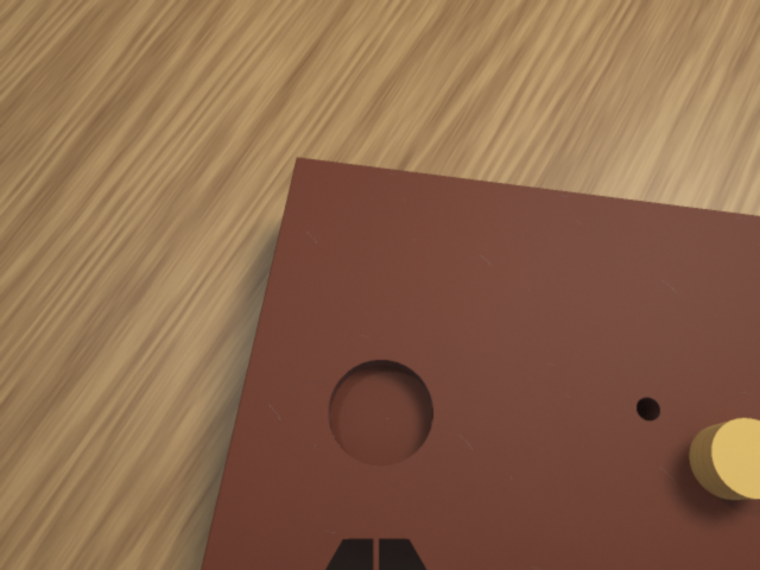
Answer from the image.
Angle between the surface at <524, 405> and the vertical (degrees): 90°
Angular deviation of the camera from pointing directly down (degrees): 20°
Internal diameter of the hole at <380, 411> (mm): 34 mm
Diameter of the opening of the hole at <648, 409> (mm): 8 mm
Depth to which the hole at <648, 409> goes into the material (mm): 14 mm
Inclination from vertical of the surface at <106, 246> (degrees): 90°
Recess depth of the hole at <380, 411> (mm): 8 mm
